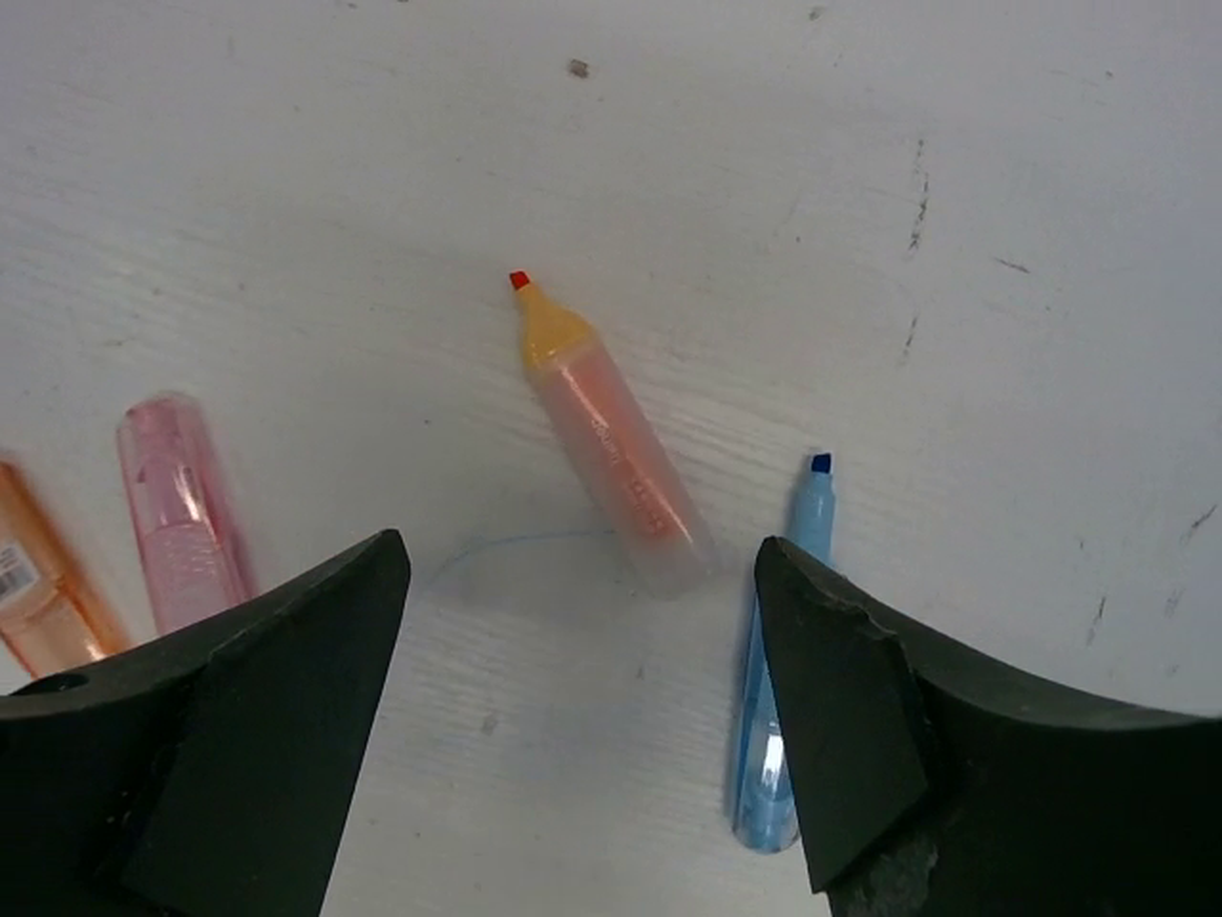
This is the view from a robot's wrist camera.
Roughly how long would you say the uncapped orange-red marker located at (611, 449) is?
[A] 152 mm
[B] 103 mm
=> B
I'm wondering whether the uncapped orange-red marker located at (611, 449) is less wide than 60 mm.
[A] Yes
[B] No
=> A
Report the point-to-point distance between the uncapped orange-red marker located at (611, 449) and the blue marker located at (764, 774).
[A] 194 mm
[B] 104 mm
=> B
